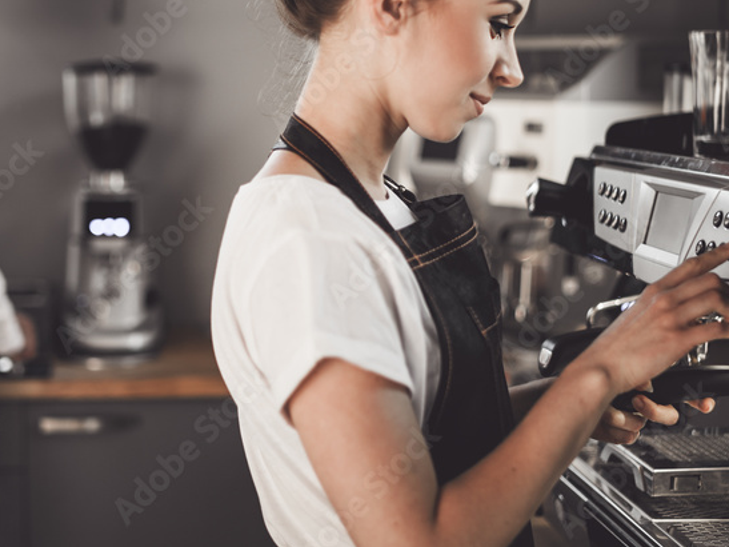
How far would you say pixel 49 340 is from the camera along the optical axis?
2577 mm

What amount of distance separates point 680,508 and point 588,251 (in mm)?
312

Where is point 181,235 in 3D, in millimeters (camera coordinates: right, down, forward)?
(-497, -103, 2913)

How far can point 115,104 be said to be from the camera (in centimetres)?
259

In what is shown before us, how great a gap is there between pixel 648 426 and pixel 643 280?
0.22 meters

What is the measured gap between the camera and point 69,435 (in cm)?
230

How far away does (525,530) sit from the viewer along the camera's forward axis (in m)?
1.05

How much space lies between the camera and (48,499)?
232cm

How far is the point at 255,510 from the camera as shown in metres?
2.42

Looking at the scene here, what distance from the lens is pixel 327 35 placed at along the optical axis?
96 centimetres

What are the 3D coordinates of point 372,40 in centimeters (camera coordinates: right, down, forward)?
(1, -20, 92)

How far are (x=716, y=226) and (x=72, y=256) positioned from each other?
1826 mm

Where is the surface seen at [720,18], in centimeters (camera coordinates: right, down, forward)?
(91, -66, 289)

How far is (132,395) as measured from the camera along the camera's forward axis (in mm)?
2305

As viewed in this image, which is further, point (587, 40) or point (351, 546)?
point (587, 40)

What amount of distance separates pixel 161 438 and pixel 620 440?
4.72ft

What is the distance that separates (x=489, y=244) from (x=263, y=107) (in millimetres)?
782

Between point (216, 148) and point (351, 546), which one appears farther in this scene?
point (216, 148)

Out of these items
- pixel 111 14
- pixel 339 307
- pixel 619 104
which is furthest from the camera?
pixel 111 14

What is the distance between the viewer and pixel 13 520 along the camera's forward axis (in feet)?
7.56

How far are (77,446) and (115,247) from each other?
47cm

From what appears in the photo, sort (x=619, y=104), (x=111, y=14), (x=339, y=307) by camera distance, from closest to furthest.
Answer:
(x=339, y=307), (x=619, y=104), (x=111, y=14)

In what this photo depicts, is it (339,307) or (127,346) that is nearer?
(339,307)
